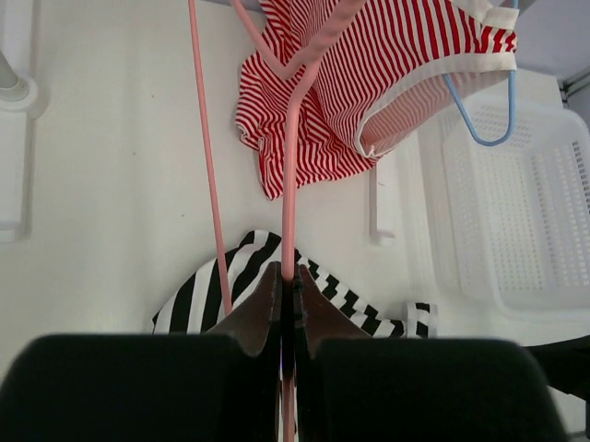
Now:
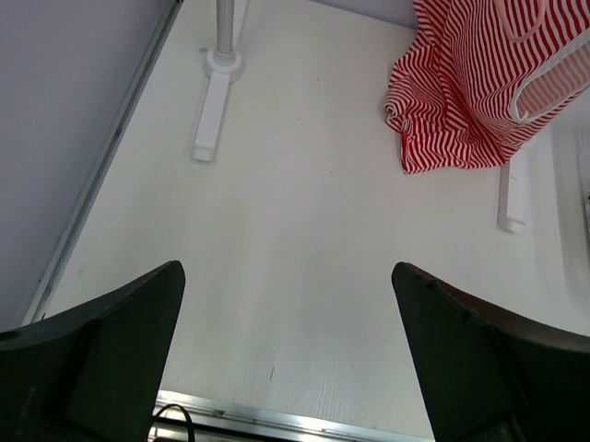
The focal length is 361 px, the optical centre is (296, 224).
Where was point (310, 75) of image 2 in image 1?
[141, 91]
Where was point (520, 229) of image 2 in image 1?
[390, 243]
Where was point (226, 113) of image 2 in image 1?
[33, 162]
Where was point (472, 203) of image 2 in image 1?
[343, 218]
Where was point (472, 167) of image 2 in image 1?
[339, 178]
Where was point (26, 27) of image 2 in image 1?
out of view
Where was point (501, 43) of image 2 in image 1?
[342, 60]
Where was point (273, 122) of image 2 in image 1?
[100, 163]
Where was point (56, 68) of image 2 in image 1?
out of view
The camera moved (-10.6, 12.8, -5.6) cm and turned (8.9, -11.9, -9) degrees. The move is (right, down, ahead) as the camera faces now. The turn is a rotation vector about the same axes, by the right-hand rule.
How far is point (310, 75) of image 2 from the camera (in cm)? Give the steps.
Same point in image 1: (141, 91)
Lens distortion: small
Without the rotation = (141, 91) rotated by (-8.9, 11.9, 9) degrees = (244, 143)
Parallax in y = 143 - 75 = 68 px
Pixels from centre = 143 - 224 = -81 px
Depth = (focal length × move down - pixels from centre × move ahead) / parallax = (361 × 12.8 - (-81) × (-5.6)) / 68 = (4620.8 - 453.6) / 68 = 4167.2 / 68 = 61.3 cm
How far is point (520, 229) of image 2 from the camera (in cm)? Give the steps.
Same point in image 1: (390, 243)
Lens distortion: small
Without the rotation = (390, 243) rotated by (-8.9, 11.9, 9) degrees = (470, 327)
Parallax in y = 327 - 229 = 98 px
Pixels from centre = 327 - 224 = 103 px
Depth = (focal length × move down - pixels from centre × move ahead) / parallax = (361 × 12.8 - 103 × (-5.6)) / 98 = (4620.8 - (-576.8)) / 98 = 5197.6 / 98 = 53.0 cm
